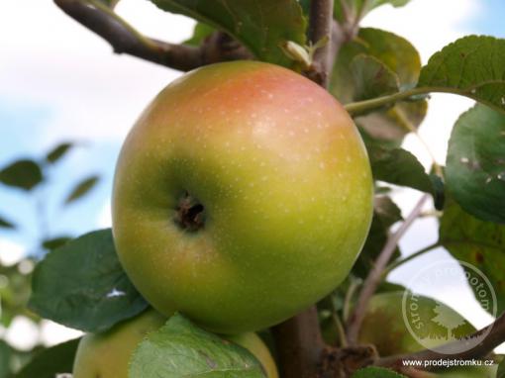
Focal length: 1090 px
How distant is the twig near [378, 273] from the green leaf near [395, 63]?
approximately 9.4 cm
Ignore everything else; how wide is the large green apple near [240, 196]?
approximately 7.5 cm
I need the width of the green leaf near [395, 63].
approximately 3.5 cm
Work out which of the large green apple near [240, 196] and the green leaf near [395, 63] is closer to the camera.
the large green apple
